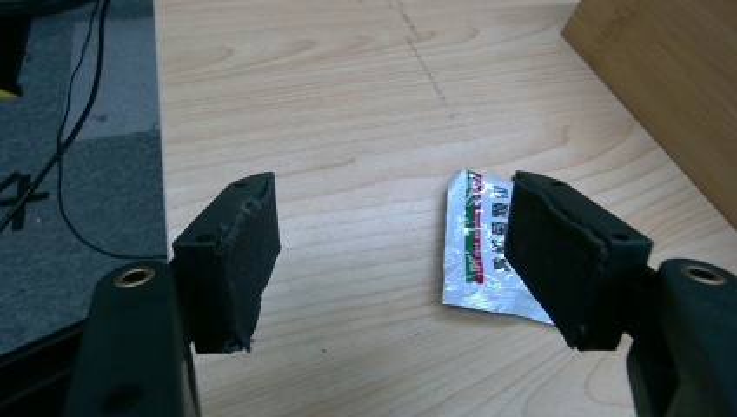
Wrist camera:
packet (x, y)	[478, 252]
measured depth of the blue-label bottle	Not in frame.
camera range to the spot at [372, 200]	18.0 cm.
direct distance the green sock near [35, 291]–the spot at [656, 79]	No green sock visible.
